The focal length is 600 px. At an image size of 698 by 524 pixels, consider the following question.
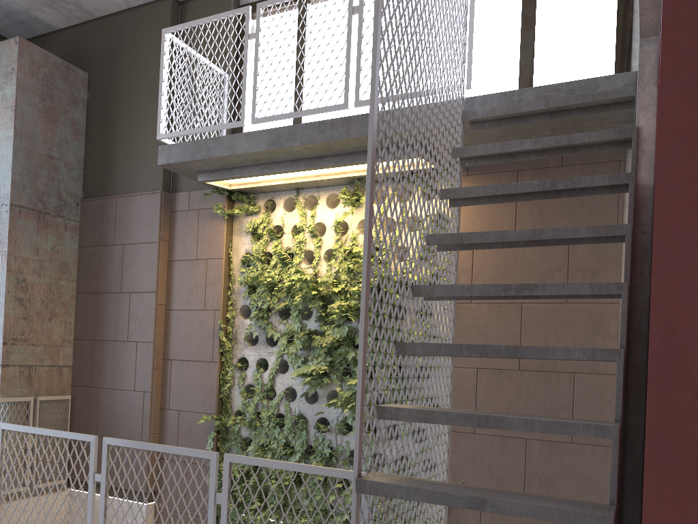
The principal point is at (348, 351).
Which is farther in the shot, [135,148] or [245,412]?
[135,148]

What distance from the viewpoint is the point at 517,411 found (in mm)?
4452

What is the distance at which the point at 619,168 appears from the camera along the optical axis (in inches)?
166

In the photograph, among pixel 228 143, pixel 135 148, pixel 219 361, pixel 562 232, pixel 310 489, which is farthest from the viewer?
pixel 135 148

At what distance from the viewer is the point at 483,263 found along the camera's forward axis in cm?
460

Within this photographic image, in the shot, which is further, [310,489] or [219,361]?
[219,361]

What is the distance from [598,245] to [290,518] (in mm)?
3440

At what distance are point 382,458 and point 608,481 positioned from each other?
86.5 inches

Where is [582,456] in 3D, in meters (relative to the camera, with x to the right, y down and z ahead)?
(1.66, 0.74, 4.24)

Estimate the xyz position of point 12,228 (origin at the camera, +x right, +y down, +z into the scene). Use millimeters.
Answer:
(-3285, -1202, 5837)

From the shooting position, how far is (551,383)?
14.3 ft

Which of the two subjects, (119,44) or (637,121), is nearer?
(637,121)

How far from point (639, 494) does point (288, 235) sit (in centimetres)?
376

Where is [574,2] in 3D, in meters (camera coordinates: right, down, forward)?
(1.72, -2.67, 4.56)

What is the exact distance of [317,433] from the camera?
5408 mm

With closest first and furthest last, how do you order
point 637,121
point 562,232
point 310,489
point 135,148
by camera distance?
point 562,232 < point 637,121 < point 310,489 < point 135,148

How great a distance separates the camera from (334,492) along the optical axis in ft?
17.4

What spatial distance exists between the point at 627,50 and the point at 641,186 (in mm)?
1943

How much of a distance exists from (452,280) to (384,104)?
1.29 m

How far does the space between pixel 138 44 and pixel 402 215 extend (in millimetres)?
4874

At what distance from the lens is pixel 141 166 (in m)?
6.15

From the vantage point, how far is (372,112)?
8.30ft

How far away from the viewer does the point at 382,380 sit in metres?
2.72
